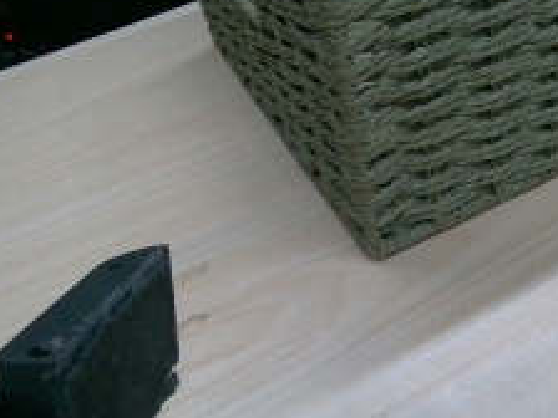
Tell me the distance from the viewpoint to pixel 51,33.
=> Approx. 124.6 cm
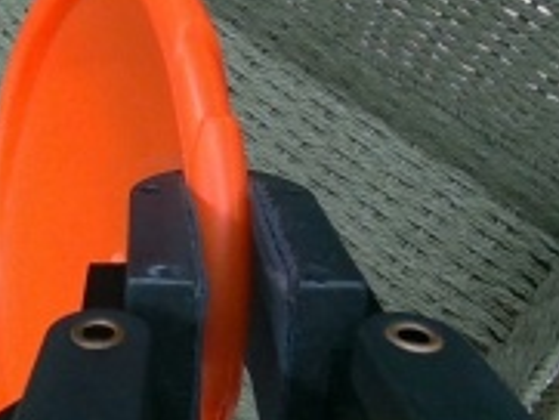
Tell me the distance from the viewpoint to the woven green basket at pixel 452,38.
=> Approx. 33.1 cm
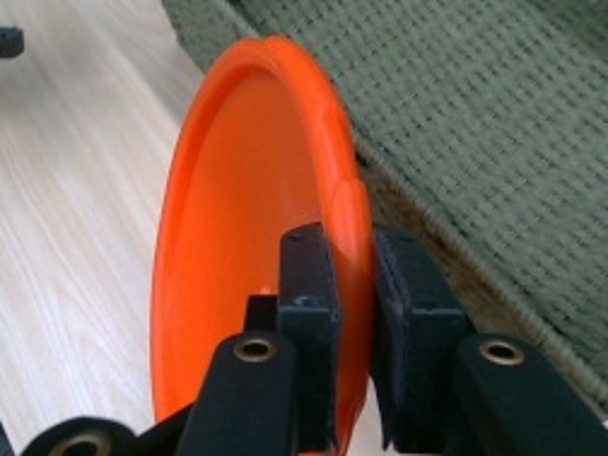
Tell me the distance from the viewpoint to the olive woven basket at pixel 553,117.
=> Approx. 36.4 cm
